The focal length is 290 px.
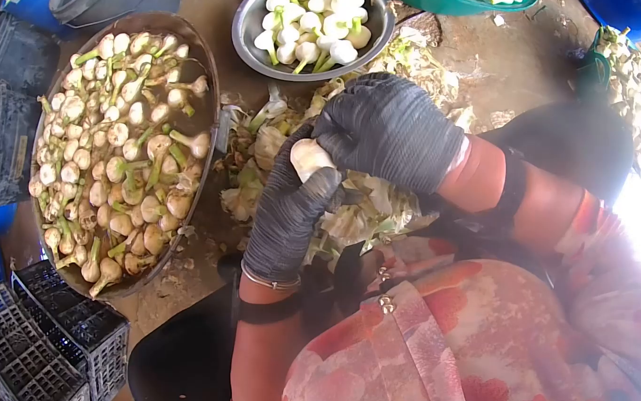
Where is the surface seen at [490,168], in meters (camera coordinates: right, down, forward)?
(0.139, -0.031, 0.211)

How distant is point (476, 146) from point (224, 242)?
60.7cm

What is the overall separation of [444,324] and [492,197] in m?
0.11

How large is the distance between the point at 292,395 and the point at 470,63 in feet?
2.64

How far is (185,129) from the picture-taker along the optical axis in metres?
0.52

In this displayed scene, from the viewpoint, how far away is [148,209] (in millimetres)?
522

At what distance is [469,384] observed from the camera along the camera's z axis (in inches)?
5.11

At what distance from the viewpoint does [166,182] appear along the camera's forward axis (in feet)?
1.69

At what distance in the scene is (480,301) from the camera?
170 mm

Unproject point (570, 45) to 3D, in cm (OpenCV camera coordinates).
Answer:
(81.8, -60.0, 61.8)

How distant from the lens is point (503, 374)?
0.399 ft

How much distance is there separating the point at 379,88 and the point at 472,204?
12.2cm

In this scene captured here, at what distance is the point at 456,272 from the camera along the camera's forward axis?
0.664ft

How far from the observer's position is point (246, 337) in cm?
27.7

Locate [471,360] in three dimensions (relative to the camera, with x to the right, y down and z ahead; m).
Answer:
(0.092, 0.099, 0.142)

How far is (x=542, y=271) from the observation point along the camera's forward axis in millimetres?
205
